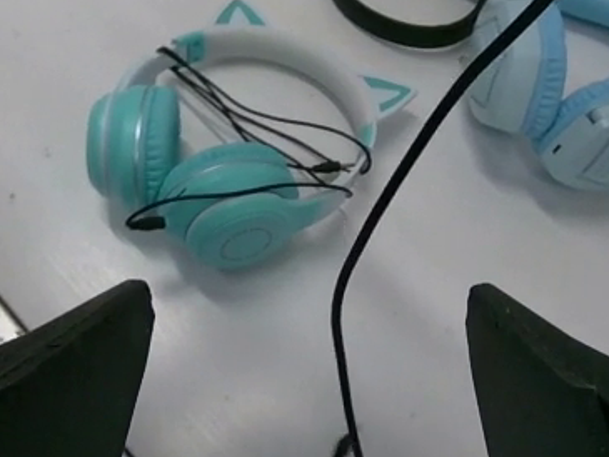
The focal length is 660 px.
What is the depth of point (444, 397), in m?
0.42
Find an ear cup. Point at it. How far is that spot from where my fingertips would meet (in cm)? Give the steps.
Where the fingertips would meet: at (305, 298), depth ≈ 14.9 cm
Ear cup: at (134, 125), depth ≈ 39.5 cm
Forward = object depth − fingertip depth = 39.5 − 14.9 = 24.6 cm
Right of the fingertips ≈ -11.3 cm
Down from the fingertips ≈ -7.2 cm
Straight-line distance = √(forward² + right² + down²) = √(24.6² + (-11.3)² + (-7.2)²) = 28.0 cm
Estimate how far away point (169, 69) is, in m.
0.50
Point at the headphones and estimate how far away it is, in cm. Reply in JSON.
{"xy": [229, 200], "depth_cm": 38.1}
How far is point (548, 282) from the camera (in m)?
0.46
